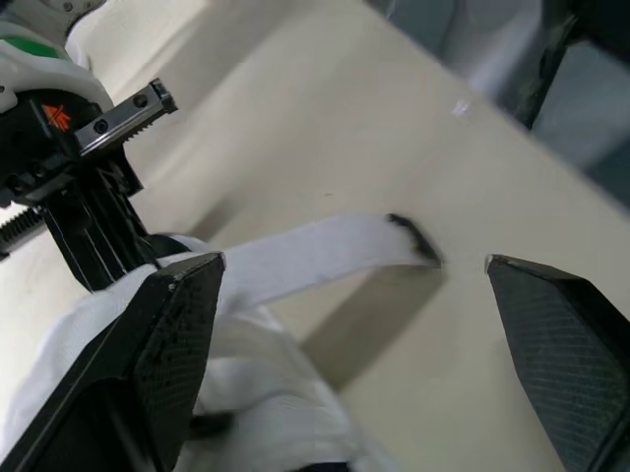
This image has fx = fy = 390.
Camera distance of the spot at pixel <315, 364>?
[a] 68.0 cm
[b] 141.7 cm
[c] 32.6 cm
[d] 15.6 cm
[d] 15.6 cm
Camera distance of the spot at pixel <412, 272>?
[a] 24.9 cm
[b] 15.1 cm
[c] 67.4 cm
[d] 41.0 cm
[b] 15.1 cm
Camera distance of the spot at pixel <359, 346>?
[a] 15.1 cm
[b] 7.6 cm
[a] 15.1 cm
